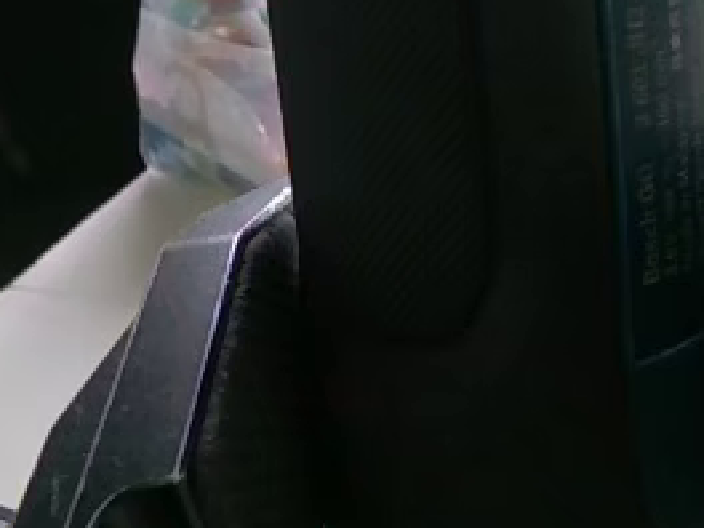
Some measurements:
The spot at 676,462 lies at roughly 7.7cm from the camera.
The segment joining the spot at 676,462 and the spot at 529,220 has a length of 2.3cm.
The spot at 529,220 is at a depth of 6.9cm.
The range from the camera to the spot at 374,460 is 8.1cm.
